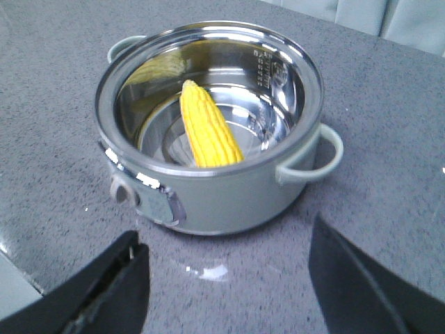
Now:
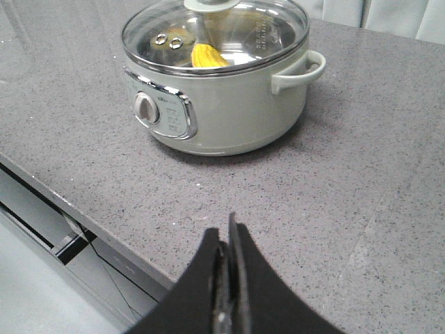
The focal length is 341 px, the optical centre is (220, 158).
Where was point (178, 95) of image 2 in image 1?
[162, 189]
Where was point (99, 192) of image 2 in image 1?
hidden
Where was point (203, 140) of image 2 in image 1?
[192, 225]
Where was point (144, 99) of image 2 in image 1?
[121, 187]
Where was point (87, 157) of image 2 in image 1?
[62, 222]
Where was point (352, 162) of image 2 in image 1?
[365, 243]
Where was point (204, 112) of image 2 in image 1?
[194, 205]
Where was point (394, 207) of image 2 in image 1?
hidden
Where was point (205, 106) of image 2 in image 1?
[195, 200]
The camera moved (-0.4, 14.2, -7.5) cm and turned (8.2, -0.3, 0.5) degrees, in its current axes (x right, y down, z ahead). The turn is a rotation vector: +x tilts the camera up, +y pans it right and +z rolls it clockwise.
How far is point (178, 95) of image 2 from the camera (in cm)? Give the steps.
Same point in image 1: (162, 189)
Lens distortion: small
Without the rotation = (162, 189) rotated by (-8.2, 0.3, -0.5) degrees = (163, 240)
Shift in y = 240 - 95 = 145 px
Pixels from centre = 240 - 158 = 82 px
Depth = (focal length · move down - pixels from centre · move ahead) / shift = (341 · 14.2 - 82 · (-7.5)) / 145 = (4842.2 - (-615)) / 145 = 5457.2 / 145 = 37.6 cm
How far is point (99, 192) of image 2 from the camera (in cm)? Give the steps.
Same point in image 1: hidden, so can't triangulate
Depth by eye ≈ 43.4 cm
